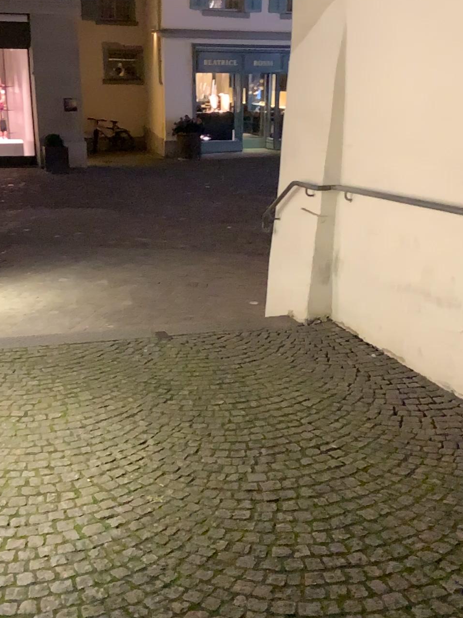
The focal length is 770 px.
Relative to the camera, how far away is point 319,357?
4.14 m

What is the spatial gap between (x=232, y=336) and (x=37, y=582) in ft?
8.41

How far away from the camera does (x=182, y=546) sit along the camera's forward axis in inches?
92.5

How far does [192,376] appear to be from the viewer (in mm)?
3897

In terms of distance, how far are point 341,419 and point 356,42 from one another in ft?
7.40

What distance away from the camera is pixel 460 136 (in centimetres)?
336

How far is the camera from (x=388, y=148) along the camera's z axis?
4030mm

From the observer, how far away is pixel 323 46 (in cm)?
466

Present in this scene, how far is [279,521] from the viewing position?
2.50 m

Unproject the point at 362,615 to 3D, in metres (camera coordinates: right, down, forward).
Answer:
(0.35, 0.80, 2.01)

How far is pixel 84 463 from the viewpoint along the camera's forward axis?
2.93 m

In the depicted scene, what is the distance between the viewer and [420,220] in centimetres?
376

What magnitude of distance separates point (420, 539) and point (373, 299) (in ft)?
6.84

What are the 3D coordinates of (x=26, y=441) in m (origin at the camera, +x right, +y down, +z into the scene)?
(-0.83, 0.54, 3.12)

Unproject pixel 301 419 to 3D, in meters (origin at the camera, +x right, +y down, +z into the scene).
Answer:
(0.30, 0.48, 3.33)
